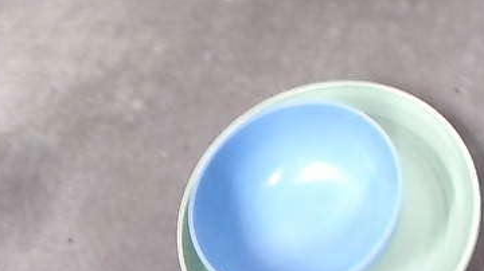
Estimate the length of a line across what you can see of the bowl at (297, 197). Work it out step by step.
Real size ≈ 13.1 cm
Opposite edges: (191, 201), (399, 201)
Apparent size = 399 - 191 = 208 px
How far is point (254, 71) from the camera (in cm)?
50.9
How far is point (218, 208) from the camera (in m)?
0.409
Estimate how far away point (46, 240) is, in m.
0.505
